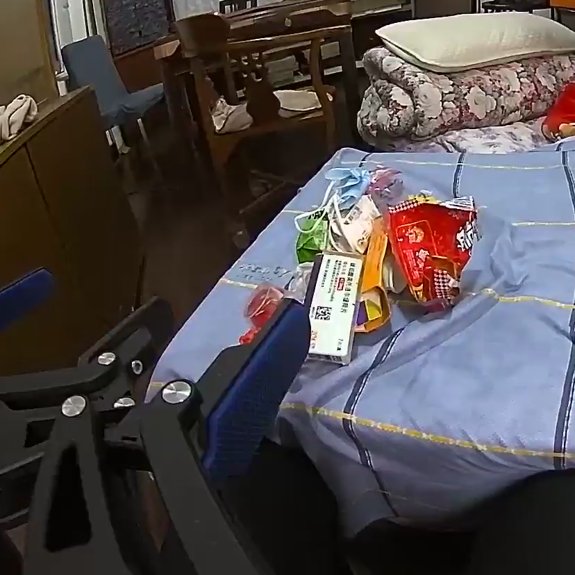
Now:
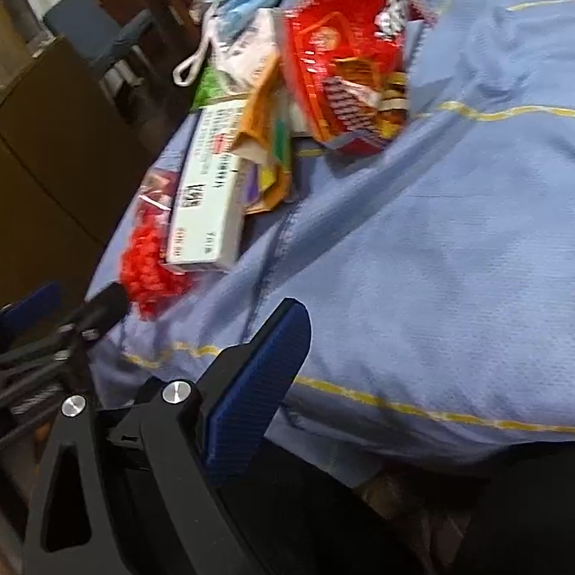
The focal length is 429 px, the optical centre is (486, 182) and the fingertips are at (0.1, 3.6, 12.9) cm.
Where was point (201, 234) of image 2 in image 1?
[333, 338]
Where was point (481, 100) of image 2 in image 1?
[502, 289]
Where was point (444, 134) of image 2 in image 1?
[481, 306]
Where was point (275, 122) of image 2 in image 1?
[381, 279]
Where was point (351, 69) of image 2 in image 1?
[440, 262]
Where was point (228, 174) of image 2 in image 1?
[349, 305]
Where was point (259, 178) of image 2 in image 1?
[367, 311]
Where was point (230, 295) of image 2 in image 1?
[344, 378]
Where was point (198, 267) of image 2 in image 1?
[325, 358]
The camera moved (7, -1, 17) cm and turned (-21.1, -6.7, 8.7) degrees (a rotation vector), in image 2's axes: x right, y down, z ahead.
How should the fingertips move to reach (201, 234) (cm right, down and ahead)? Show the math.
Same point in image 1: (333, 338)
Lens distortion: too large to triangulate
Depth ≈ 17.9 cm
Right of the camera ≈ -14.2 cm
Down from the camera ≈ 2.6 cm
From the fingertips = (right, down, depth) − fingertips = (-14.2, 2.6, 17.9) − (0.1, 3.6, 12.9) = (-14.3, -1.0, 5.0) cm
Would closing now pinch that exact spot? no
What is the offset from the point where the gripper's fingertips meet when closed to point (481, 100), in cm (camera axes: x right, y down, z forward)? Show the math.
Same point in image 1: (502, 289)
Lens distortion: small
With the camera's turn undone = (502, 289) rotated by (21.1, 6.7, -8.7) degrees = (556, 122)
Disparity in x = 556 − 481 = 75 px
Pixels from centre = 556 − 486 = 70 px
Depth = (focal length × move right − pixels from centre × move ahead) / disparity = (429 × 7 − 70 × 17) / 75 = (3003 − 1190) / 75 = 1813 / 75 = 24.2 cm
Right of the camera = (x − centre x) × depth / focal length = (481 − 486) × 24.2 / 429 = -0.3 cm
Down from the camera = (y − centre y) × depth / focal length = (100 − 182) × 24.2 / 429 = -4.6 cm
From the fingertips = (right, down, depth) − fingertips = (-0.3, -4.6, 24.2) − (0.1, 3.6, 12.9) = (-0.4, -8.2, 11.3) cm
Would closing now pinch that exact spot? no
